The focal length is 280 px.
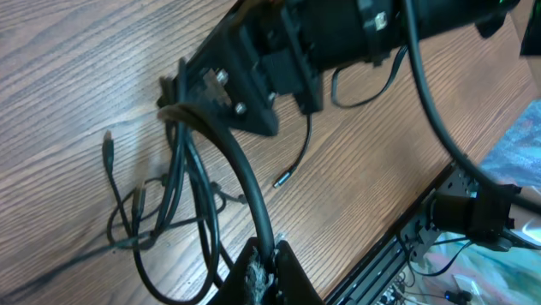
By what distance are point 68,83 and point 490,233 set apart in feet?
1.80

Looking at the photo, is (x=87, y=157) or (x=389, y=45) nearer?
(x=389, y=45)

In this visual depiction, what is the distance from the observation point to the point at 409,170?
0.51 metres

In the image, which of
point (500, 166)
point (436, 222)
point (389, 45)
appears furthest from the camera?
point (500, 166)

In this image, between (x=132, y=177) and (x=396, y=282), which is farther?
(x=396, y=282)

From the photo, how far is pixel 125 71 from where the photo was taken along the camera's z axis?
1.046ft

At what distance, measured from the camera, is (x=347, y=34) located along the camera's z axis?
151 mm

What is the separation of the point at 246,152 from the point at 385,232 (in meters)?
0.29

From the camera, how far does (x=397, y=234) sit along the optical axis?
18.34 inches

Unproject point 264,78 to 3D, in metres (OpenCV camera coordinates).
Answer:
(-0.003, -0.039, 0.148)

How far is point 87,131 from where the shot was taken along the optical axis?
29.9 cm

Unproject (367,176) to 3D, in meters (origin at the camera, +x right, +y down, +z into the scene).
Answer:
(0.164, 0.041, 0.468)

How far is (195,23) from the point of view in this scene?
1.170ft

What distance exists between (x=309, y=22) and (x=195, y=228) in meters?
0.28

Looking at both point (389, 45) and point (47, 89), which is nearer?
point (389, 45)

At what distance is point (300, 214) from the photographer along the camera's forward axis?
0.41 meters

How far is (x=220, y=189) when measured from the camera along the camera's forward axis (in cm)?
35.9

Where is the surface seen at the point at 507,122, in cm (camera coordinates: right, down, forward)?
(57.9, -7.4, 67.0)

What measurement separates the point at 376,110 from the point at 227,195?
30.0 centimetres

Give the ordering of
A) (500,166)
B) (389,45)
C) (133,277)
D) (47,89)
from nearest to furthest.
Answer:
(389,45), (47,89), (133,277), (500,166)

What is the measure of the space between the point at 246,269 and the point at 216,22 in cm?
36.6

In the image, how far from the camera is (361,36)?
0.495ft

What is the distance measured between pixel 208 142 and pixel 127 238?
14.2cm
